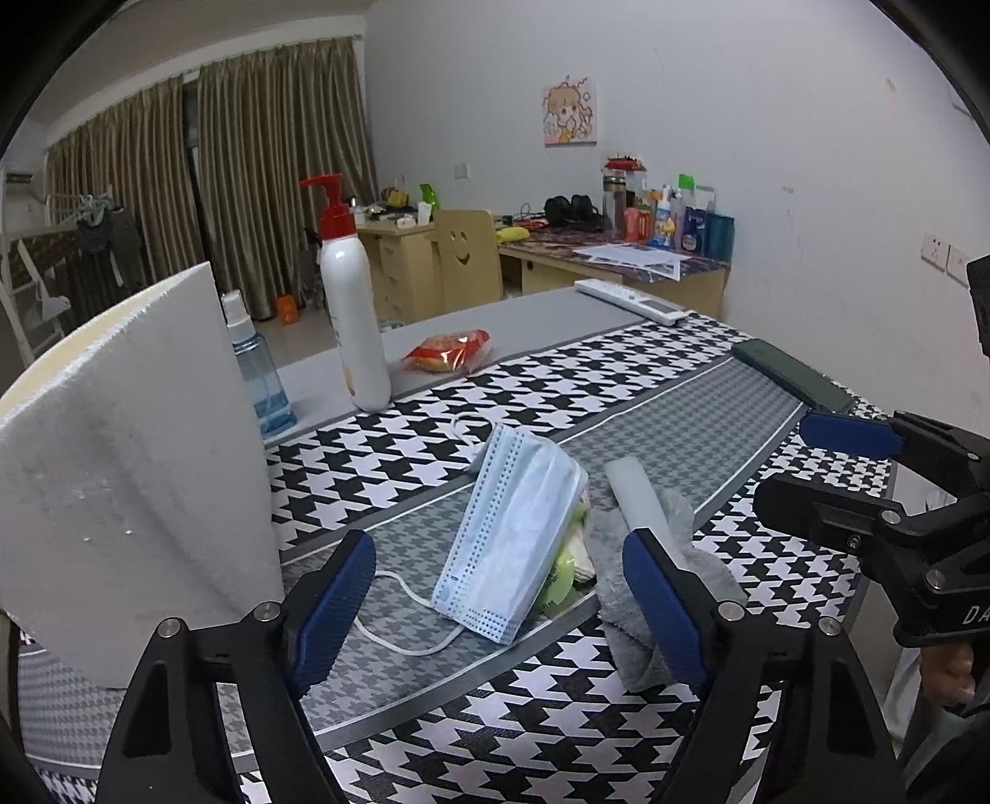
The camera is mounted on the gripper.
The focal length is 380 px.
Depth-wise, the red snack packet or the green floral pack: which comes first?
Answer: The green floral pack
Determine whether the white remote or the light blue face mask is closer to the camera.
Answer: The light blue face mask
Please identify which of the pale foam bar and the dark phone is nearest the camera.
Answer: The pale foam bar
which one is more distant the blue spray bottle at <257, 377> or the grey cloth
Answer: The blue spray bottle
So how long's the red snack packet? (in inches)
Answer: 3.1 inches
